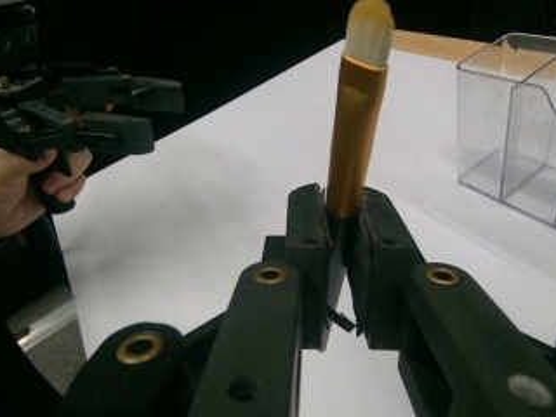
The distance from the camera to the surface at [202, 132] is 0.516 m.
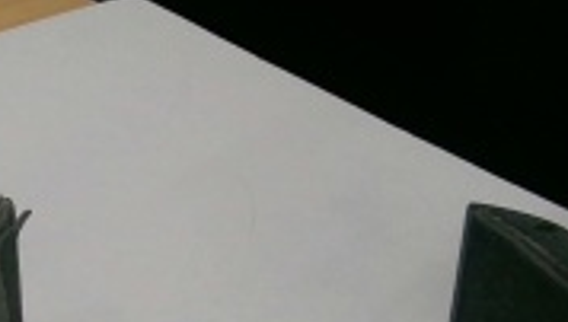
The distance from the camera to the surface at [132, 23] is 0.500 m.
